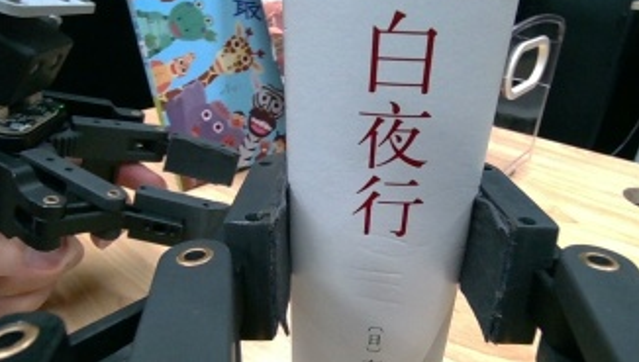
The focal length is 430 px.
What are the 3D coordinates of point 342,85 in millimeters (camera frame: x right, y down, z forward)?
(4, -16, 71)

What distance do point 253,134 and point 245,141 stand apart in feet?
0.04

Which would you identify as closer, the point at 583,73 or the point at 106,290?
the point at 106,290

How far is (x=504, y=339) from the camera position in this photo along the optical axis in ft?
0.26

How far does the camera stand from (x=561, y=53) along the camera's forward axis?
1.56 m

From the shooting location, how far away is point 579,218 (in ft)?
1.13

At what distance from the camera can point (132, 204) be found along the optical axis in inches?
7.13

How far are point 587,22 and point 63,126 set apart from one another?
5.547ft

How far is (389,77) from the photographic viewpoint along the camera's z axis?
0.228ft

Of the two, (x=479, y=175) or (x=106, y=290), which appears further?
(x=106, y=290)

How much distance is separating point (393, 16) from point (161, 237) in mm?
154

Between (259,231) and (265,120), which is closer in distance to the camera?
(259,231)

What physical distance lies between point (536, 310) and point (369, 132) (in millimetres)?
44

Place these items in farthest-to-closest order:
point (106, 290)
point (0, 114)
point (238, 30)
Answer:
point (238, 30), point (106, 290), point (0, 114)

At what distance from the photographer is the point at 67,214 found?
0.538 ft

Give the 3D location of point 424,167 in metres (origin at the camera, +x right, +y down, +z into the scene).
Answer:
(0.019, -0.002, 0.076)

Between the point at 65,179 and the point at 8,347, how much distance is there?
13.3 cm

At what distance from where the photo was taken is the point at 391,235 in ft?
0.27

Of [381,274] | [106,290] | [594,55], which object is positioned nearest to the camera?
[381,274]

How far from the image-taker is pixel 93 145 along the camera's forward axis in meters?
0.22

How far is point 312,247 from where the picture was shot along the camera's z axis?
0.09 m

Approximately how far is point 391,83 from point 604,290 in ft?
0.15

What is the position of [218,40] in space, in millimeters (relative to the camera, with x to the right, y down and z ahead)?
(-87, -122, 370)
